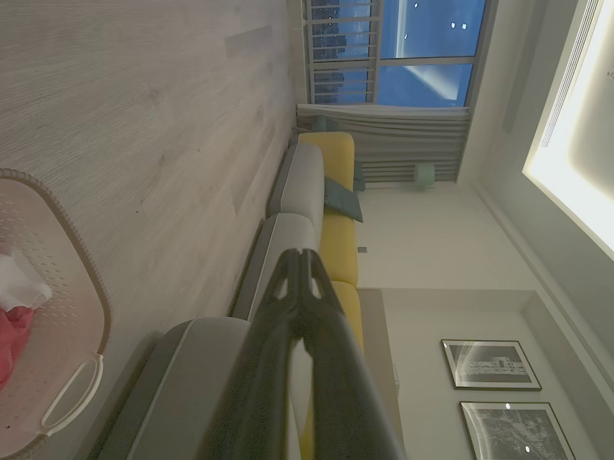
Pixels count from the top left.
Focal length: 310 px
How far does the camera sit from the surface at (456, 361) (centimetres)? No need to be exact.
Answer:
roughly 241 centimetres
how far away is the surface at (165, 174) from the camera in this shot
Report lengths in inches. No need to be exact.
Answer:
roughly 36 inches
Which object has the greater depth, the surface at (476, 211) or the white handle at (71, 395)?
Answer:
the surface at (476, 211)
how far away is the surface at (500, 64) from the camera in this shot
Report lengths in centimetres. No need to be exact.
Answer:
roughly 315 centimetres
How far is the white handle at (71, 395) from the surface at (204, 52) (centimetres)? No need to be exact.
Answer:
roughly 118 centimetres
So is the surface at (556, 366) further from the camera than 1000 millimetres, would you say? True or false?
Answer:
true
